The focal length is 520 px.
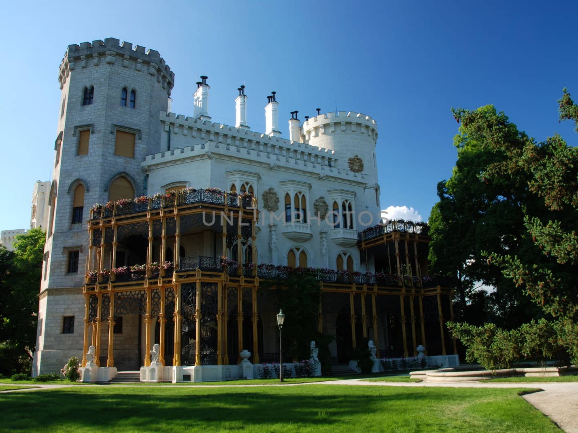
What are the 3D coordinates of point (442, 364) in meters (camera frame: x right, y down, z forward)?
(9.06, 8.73, 30.41)

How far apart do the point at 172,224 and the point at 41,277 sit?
39.7 ft

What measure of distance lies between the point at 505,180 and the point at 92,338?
2347 centimetres

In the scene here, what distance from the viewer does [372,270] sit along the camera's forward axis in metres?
36.1

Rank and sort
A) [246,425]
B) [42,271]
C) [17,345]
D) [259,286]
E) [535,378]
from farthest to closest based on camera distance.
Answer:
[17,345]
[42,271]
[259,286]
[535,378]
[246,425]

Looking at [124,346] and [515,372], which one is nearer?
[515,372]

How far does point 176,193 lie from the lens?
26858mm

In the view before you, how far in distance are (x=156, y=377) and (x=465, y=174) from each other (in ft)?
68.0

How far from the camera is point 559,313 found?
912 centimetres

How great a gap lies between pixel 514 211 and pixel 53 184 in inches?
1087

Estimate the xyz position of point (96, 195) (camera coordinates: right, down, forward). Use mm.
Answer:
(-11357, -1265, 30586)

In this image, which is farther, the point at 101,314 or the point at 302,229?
the point at 302,229

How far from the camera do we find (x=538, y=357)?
33.8 feet

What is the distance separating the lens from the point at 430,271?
34374 millimetres

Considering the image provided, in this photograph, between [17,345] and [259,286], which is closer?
[259,286]

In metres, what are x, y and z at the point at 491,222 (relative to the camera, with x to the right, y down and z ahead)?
(11.01, 0.33, 28.06)

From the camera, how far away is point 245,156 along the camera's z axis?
107 feet

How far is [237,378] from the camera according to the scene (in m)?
24.0

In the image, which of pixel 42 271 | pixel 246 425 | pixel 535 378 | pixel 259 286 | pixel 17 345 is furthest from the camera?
pixel 17 345

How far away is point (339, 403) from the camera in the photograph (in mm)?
12239

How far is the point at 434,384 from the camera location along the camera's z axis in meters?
17.3

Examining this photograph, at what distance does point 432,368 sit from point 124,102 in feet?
81.0

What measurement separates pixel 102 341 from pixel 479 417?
76.6ft
